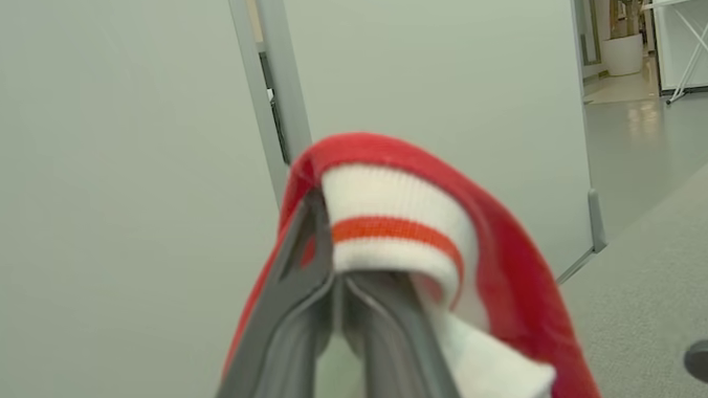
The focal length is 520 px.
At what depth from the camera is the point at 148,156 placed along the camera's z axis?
597 millimetres

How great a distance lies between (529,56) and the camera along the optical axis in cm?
117.1

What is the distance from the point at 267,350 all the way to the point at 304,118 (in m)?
0.708

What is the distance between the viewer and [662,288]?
62.0 centimetres

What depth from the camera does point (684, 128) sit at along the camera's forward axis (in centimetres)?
303.2

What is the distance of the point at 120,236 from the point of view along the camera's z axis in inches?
22.83

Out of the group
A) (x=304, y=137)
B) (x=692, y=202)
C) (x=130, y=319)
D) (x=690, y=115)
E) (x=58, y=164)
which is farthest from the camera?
(x=690, y=115)

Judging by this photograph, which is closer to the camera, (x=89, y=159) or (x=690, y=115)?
(x=89, y=159)

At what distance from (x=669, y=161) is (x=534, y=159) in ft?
5.749

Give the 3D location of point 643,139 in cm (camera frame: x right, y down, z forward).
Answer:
(165.1, -33.9, 300.5)

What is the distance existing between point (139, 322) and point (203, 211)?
6.04 inches

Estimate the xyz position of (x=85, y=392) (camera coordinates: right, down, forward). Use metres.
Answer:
(-0.297, 0.215, 0.557)

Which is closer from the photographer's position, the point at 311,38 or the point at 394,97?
the point at 311,38

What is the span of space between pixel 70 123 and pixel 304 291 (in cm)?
55.3

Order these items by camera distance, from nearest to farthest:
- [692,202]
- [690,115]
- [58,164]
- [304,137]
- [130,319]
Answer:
[58,164] < [130,319] < [304,137] < [692,202] < [690,115]

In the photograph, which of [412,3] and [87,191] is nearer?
[87,191]

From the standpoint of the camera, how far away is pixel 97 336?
0.566 meters

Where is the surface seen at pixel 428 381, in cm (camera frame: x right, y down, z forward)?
(0.9, 2.3, 6.7)

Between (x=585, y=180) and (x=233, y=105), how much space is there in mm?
1062

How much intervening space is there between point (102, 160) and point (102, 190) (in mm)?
33

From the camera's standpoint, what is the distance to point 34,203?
0.513 metres

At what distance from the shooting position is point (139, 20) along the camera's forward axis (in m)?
0.579

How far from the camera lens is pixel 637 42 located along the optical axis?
14.710ft
